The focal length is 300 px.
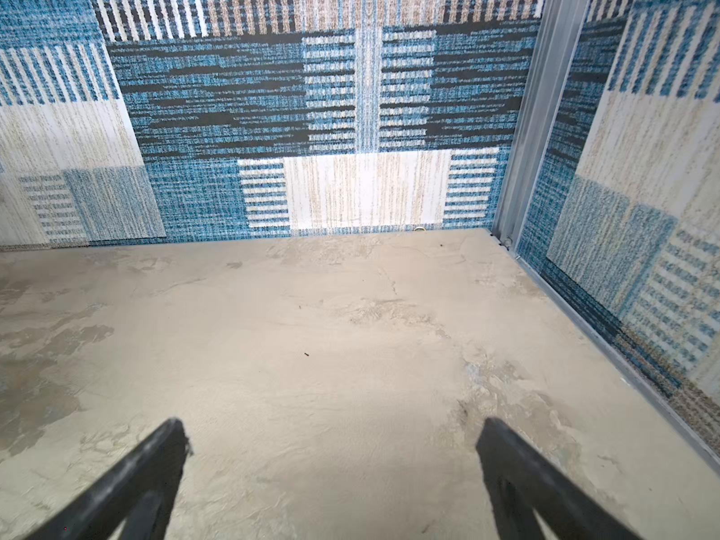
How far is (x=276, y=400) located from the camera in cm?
24.1

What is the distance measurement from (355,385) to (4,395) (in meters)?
0.30

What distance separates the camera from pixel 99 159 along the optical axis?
1.382ft

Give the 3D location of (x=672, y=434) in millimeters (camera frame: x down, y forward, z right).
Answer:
(107, 234, 216)

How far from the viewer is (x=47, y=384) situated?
0.24 meters

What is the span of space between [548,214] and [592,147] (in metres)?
0.10

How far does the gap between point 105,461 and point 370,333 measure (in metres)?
0.23

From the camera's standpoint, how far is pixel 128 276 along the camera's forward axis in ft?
1.23

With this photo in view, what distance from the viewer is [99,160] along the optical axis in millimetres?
422

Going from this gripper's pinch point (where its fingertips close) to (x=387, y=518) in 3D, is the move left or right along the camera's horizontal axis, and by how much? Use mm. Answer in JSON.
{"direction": "right", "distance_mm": 25}

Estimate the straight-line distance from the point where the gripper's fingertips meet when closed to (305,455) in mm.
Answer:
137

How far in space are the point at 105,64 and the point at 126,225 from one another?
219mm

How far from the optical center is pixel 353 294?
13.88 inches

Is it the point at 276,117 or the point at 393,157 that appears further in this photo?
the point at 393,157

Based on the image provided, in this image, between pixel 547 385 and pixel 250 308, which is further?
pixel 250 308

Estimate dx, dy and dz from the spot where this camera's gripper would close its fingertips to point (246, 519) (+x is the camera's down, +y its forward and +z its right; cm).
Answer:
(9.0, 8.3, -5.8)

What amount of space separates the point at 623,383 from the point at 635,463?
0.225 feet

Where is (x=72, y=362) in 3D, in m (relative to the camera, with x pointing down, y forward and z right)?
(0.082, 0.262, -0.271)

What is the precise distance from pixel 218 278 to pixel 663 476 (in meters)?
0.42

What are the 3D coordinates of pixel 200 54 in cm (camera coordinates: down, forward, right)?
(-26.3, 37.6, -20.9)

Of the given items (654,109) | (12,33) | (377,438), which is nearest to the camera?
(377,438)

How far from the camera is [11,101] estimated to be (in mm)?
373

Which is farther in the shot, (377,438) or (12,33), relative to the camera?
(12,33)

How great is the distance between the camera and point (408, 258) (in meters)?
0.42

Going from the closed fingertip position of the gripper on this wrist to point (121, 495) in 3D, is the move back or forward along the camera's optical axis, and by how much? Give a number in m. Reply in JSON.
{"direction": "back", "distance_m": 0.031}

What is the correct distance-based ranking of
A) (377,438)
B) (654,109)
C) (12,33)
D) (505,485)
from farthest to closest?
(12,33), (654,109), (377,438), (505,485)

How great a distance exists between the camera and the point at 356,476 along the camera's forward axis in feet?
0.66
